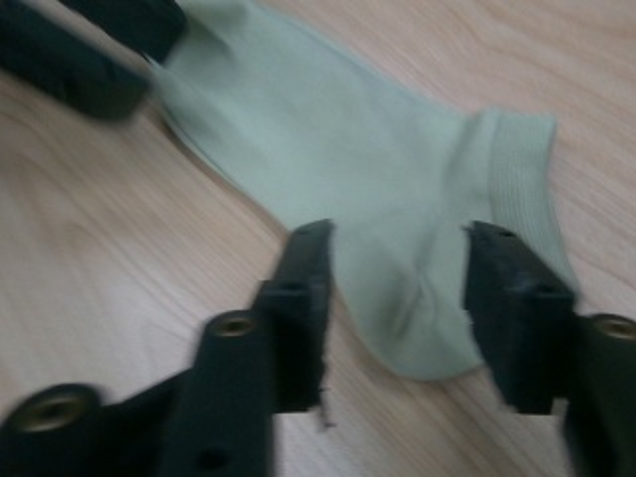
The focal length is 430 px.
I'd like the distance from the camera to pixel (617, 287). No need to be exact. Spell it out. Five inches.
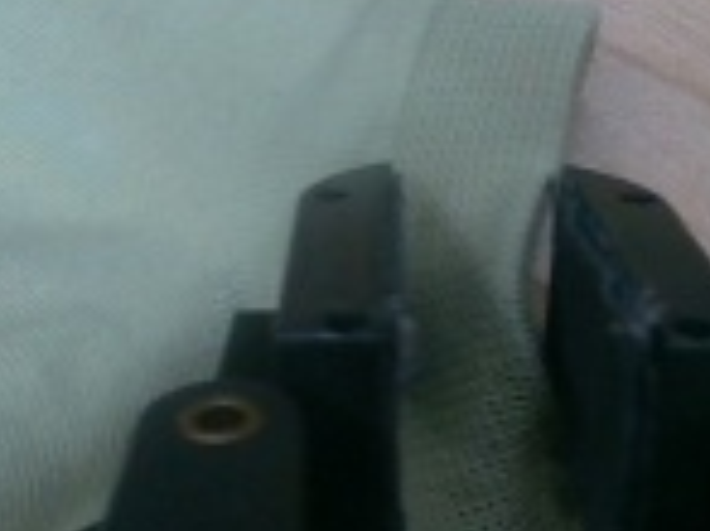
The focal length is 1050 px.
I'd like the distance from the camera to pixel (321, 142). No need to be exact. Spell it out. Four inches.
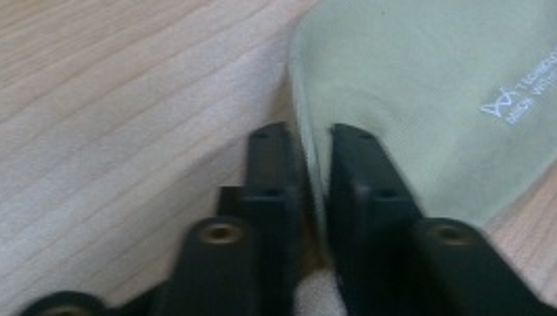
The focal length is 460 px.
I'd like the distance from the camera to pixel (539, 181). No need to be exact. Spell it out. Five inches.
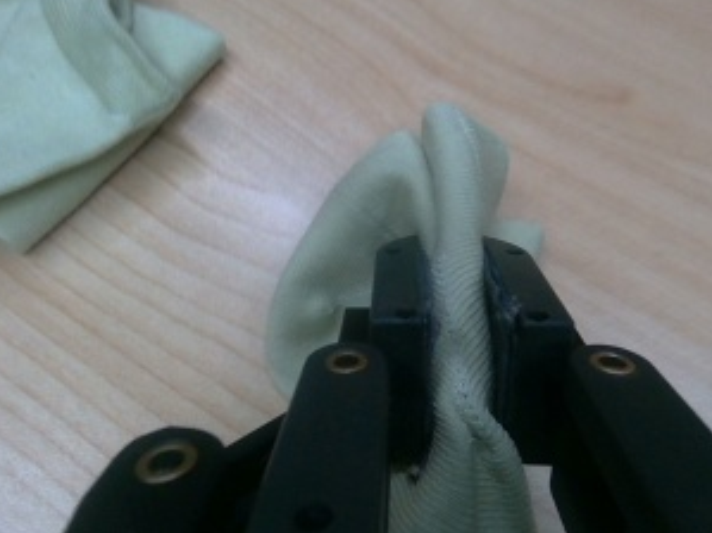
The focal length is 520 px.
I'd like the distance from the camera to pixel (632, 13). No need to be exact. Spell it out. Seven inches.
